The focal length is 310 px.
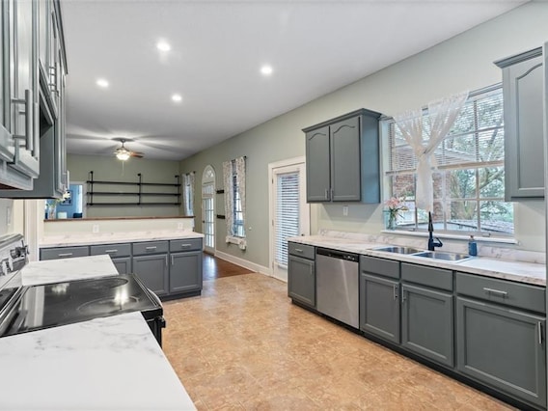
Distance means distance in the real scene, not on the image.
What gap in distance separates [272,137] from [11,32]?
5198 millimetres

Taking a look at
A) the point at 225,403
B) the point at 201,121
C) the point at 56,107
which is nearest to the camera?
the point at 56,107

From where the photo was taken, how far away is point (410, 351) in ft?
9.06

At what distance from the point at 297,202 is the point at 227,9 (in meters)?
3.13

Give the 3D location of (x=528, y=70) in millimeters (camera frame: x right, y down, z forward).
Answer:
(1787, -948, 2256)

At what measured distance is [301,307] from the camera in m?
4.08

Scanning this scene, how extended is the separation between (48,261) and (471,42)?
4.09 metres

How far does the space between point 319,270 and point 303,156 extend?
197 cm

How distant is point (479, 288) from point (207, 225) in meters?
7.20

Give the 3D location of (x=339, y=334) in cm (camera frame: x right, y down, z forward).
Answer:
(68, 136, 331)

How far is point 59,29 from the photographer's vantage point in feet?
5.36

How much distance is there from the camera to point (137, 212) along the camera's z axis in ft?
32.0

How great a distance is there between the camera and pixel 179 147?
27.0ft

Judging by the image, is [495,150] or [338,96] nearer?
[495,150]

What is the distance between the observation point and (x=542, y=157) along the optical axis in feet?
7.14

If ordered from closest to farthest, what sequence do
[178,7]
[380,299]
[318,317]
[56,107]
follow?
[56,107]
[178,7]
[380,299]
[318,317]

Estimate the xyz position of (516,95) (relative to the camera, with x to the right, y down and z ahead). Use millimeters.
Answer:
(1756, -794, 2319)

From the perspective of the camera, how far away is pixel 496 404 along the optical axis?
218 centimetres

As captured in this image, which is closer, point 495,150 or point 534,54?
point 534,54

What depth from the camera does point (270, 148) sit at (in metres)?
5.78

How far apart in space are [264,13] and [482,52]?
2009mm

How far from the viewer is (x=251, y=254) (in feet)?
21.1

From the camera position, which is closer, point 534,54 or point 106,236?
point 534,54
